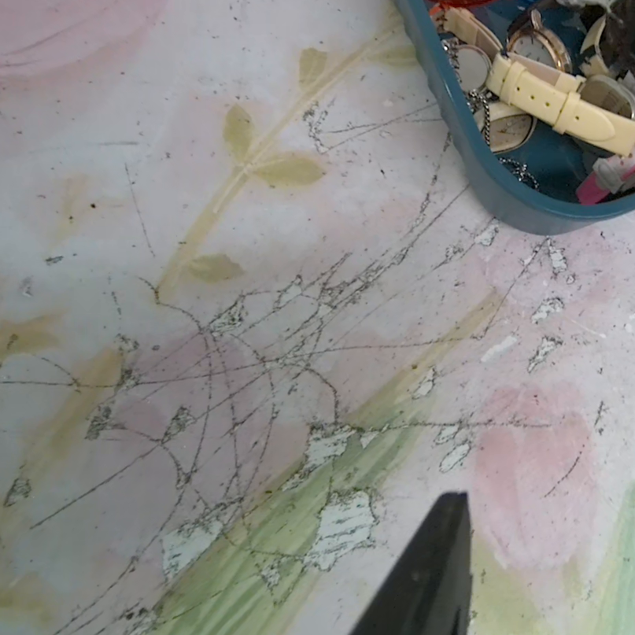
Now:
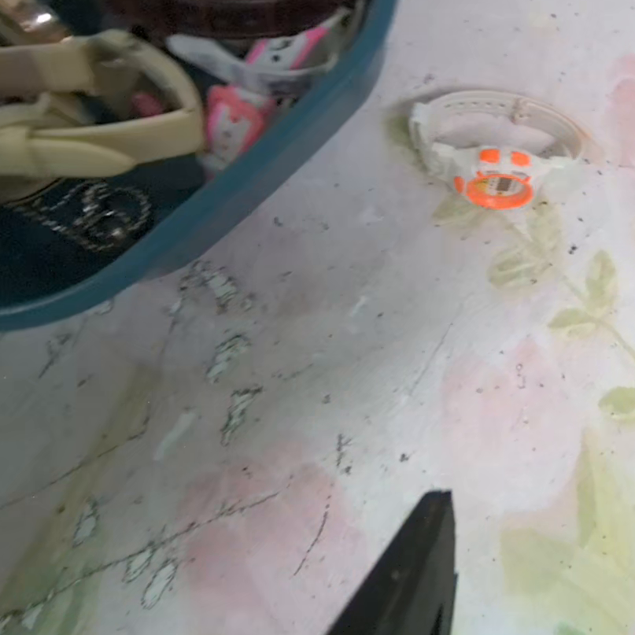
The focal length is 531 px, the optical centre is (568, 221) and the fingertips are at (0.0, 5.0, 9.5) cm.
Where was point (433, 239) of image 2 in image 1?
out of view
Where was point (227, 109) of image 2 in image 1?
out of view
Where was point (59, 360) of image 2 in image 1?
[449, 263]
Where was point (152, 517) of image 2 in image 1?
[467, 402]
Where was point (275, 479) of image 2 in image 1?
[552, 414]
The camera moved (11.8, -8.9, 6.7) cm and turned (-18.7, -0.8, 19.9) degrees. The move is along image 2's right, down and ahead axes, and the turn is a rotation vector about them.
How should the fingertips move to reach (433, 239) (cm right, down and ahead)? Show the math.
In image 1: out of view, so can't triangulate
Depth ≈ 21.2 cm
Right of the camera = (x - centre x) * depth / focal length = (433 - 568) * 21.2 / 531 = -5.4 cm
Down from the camera = (y - centre y) * depth / focal length = (239 - 221) * 21.2 / 531 = 0.7 cm
From the fingertips = (right, down, depth) - fingertips = (-5.4, 0.7, 21.2) - (0.0, 5.0, 9.5) = (-5.4, -4.3, 11.7) cm
Between the fingers? no
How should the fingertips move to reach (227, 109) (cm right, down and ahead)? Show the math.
In image 1: out of view, so can't triangulate
Depth ≈ 16.3 cm
Right of the camera ≈ -10.5 cm
Down from the camera ≈ -3.2 cm
From the fingertips = (right, down, depth) - fingertips = (-10.5, -3.2, 16.3) - (0.0, 5.0, 9.5) = (-10.5, -8.2, 6.8) cm
Between the fingers? no
